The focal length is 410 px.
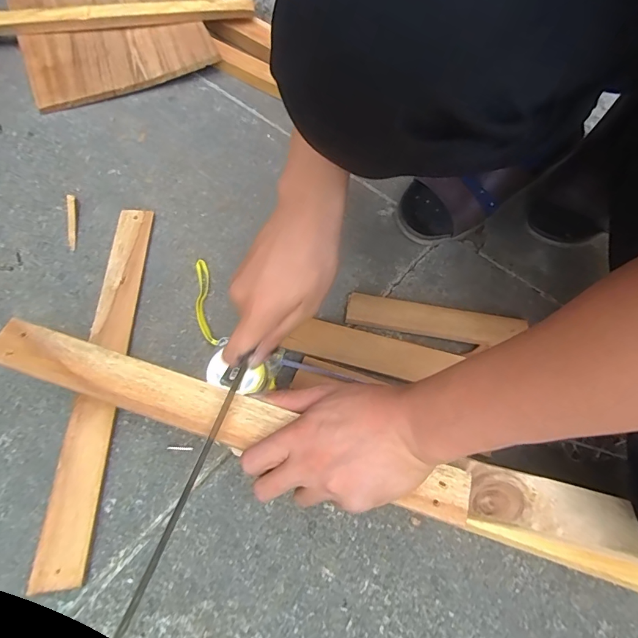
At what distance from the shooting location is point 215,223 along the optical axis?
537 mm

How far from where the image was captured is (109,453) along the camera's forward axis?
388mm

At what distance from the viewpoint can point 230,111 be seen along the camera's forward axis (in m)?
0.65

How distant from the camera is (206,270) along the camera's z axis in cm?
49.3

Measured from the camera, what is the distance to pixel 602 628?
342 mm

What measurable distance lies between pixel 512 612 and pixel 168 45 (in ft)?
2.88

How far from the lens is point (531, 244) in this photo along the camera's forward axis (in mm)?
542

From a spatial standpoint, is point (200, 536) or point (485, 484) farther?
point (200, 536)

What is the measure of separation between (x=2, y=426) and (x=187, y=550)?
0.731 feet

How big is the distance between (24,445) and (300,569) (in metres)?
0.28

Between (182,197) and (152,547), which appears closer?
(152,547)

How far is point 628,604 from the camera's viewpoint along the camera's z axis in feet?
1.16

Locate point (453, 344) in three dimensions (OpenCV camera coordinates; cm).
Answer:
(15.0, 2.8, 46.3)

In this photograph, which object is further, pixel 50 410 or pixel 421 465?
pixel 50 410

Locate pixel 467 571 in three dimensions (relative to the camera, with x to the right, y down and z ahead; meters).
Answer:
(0.128, 0.218, 0.357)

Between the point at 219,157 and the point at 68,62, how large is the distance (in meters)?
0.33

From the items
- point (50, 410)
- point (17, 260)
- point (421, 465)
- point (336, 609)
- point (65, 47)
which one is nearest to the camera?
point (421, 465)

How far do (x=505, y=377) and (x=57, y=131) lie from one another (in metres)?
0.69

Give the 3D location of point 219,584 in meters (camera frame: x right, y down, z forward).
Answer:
(-0.084, 0.222, 0.346)

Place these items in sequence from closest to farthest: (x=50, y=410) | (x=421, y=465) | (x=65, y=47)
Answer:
(x=421, y=465)
(x=50, y=410)
(x=65, y=47)

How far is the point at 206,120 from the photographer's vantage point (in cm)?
64.0

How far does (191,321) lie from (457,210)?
355 mm

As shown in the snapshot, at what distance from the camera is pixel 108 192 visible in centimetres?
55.4
